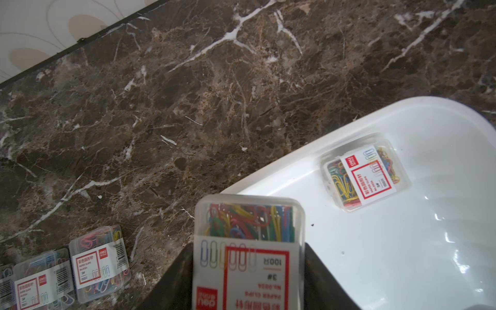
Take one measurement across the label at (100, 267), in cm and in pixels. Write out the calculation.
Real span ≈ 3.5 cm
Opposite edges: (94, 248), (105, 279)
Span in pixels = sqrt((105 - 94)^2 + (279 - 248)^2) = 33 px
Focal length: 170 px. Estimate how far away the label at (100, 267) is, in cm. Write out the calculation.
Depth = focal length * real span / span in pixels = 170 * 3.5 / 33 = 18.0 cm
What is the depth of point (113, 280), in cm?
19.7
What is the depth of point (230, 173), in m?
0.218
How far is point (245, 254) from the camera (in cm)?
7.5
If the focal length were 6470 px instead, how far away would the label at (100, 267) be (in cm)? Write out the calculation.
Depth = focal length * real span / span in pixels = 6470 * 3.5 / 33 = 686.2 cm
